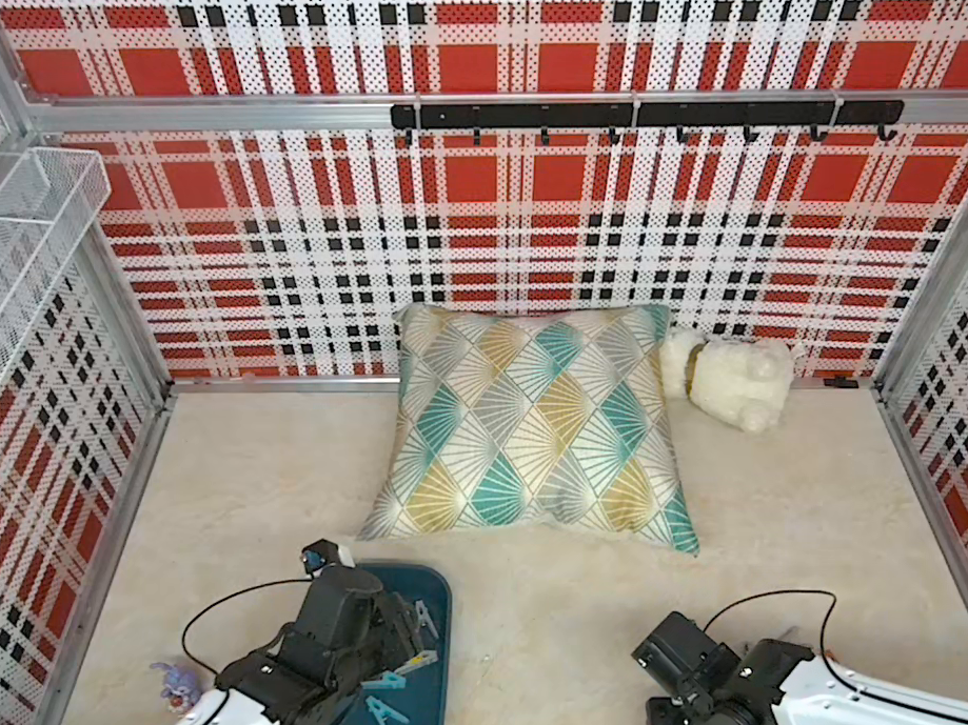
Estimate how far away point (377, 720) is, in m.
0.876
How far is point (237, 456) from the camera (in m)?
1.156
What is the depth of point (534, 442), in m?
0.955
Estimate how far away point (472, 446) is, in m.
0.962
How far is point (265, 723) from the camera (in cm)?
57.0
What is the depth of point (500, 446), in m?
0.952
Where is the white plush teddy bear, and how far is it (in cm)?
(726, 385), 112.9 cm
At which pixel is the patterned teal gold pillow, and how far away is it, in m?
(507, 422), 0.964 m
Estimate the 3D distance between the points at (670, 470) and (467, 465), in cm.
25.9
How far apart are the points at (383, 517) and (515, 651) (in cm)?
23.1
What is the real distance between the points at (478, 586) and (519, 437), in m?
0.203
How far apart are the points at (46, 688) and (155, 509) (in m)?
0.262
